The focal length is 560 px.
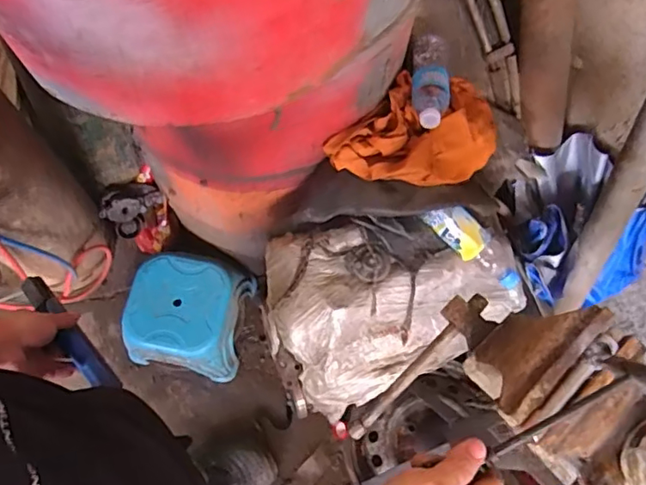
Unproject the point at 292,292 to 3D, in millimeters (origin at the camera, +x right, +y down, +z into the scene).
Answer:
(-52, 86, 956)

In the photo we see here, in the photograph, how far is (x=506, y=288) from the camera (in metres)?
1.016

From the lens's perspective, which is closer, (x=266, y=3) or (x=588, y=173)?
(x=266, y=3)

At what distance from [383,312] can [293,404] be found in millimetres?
332

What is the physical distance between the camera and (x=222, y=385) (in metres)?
1.467

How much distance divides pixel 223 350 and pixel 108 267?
43.3 cm

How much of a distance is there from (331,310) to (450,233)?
0.816 feet

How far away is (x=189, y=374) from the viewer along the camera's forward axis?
1.469 metres

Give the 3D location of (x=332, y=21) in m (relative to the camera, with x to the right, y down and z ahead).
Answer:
(0.009, -0.231, 0.584)

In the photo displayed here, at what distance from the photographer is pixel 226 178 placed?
102.9cm

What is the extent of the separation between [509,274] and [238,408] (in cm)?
80.8

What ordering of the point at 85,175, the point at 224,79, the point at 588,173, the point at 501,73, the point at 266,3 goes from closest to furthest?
1. the point at 266,3
2. the point at 224,79
3. the point at 501,73
4. the point at 588,173
5. the point at 85,175

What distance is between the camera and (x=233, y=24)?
52.6 centimetres

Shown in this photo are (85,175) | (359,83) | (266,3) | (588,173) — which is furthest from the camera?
(85,175)

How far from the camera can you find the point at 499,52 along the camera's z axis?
3.402 feet

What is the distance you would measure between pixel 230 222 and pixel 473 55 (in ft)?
1.939

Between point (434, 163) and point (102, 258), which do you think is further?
point (102, 258)

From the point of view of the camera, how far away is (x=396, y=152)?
961mm

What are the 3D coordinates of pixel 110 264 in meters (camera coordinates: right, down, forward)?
(-0.573, 0.059, 1.508)

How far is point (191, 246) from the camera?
1.479m

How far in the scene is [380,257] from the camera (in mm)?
991

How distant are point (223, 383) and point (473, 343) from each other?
946mm
